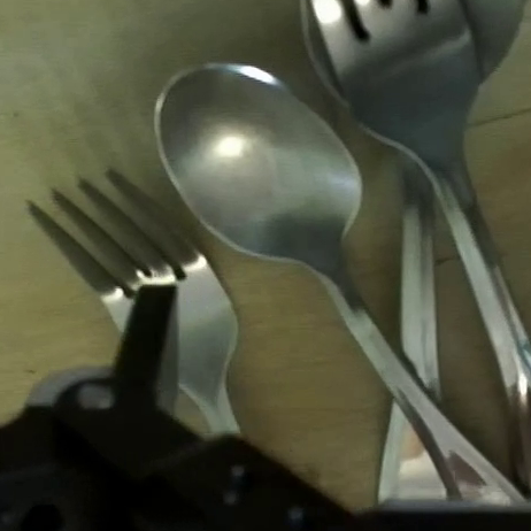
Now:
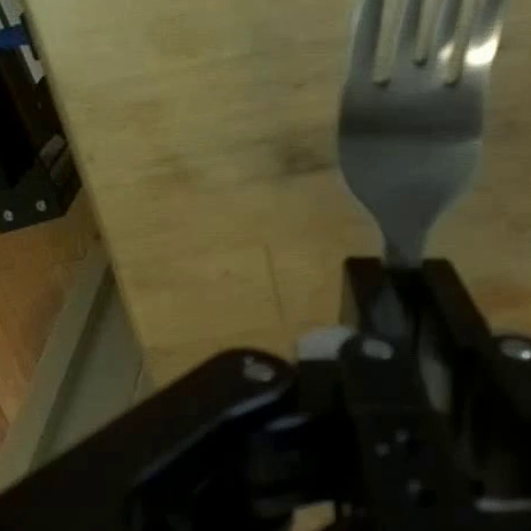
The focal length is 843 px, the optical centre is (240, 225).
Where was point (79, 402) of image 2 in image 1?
hidden
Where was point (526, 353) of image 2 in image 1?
on the gripper
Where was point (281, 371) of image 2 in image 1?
on the gripper
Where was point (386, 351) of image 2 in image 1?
on the gripper
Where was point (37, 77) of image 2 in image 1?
out of view
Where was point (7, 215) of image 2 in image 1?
out of view
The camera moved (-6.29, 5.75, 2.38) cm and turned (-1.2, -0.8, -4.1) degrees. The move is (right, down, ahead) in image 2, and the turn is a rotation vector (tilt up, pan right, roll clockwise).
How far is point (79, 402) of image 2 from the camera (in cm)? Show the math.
Match in image 1: hidden, so can't triangulate
Estimated depth: about 89.5 cm
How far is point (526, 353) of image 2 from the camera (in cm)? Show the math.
Match in image 1: it moves with the camera, so can't triangulate
Estimated depth: about 12.6 cm
